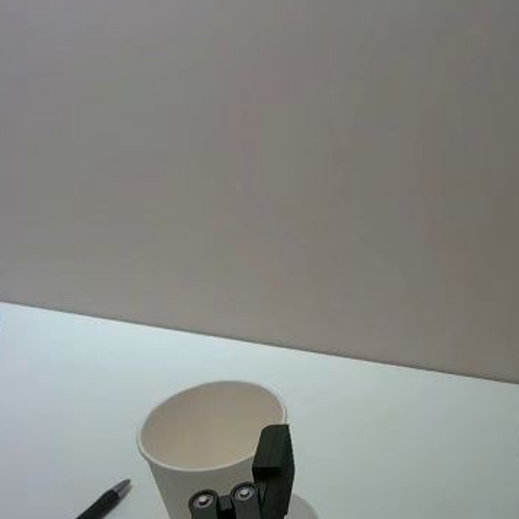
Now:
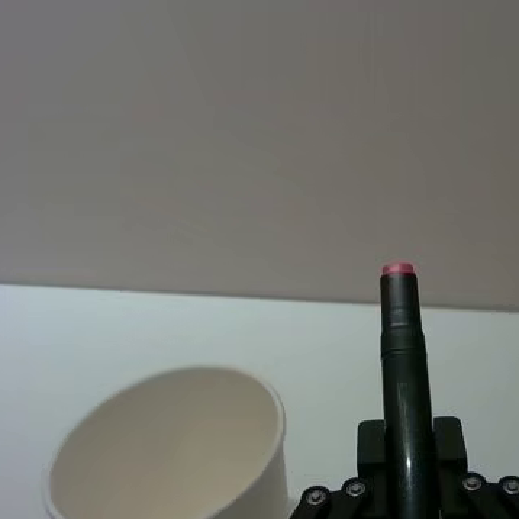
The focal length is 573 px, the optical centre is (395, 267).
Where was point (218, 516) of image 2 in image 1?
[240, 464]
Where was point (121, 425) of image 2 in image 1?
[181, 412]
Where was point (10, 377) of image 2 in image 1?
[83, 385]
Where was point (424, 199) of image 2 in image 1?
[409, 283]
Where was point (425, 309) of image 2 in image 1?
[404, 368]
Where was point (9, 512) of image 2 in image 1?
[80, 479]
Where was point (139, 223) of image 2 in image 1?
[194, 279]
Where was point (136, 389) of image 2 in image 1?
[194, 390]
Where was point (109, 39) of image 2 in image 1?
[195, 147]
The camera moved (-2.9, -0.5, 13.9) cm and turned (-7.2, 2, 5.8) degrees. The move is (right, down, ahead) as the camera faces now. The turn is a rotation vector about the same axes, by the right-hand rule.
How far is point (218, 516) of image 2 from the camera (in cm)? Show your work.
Match in image 1: (240, 464)
Lens distortion: small
With the camera's turn undone = (240, 464) rotated by (7.2, -2, -5.8) degrees = (241, 403)
Shift in y = 403 - 516 = -113 px
Pixels from centre = 403 - 267 = 136 px
Depth = (focal length · move down - pixels from centre · move ahead) / shift = (573 · (-0.5) - 136 · 13.9) / (-113) = (-286.5 - 1890.4) / (-113) = -2176.9 / (-113) = 19.3 cm
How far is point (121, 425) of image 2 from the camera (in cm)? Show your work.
Match in image 1: (181, 412)
Lens distortion: small
With the camera's turn undone = (181, 412) rotated by (7.2, -2, -5.8) degrees = (176, 360)
Shift in y = 360 - 425 = -65 px
Pixels from centre = 360 - 267 = 93 px
Depth = (focal length · move down - pixels from centre · move ahead) / shift = (573 · (-0.5) - 93 · 13.9) / (-65) = (-286.5 - 1292.7) / (-65) = -1579.2 / (-65) = 24.3 cm
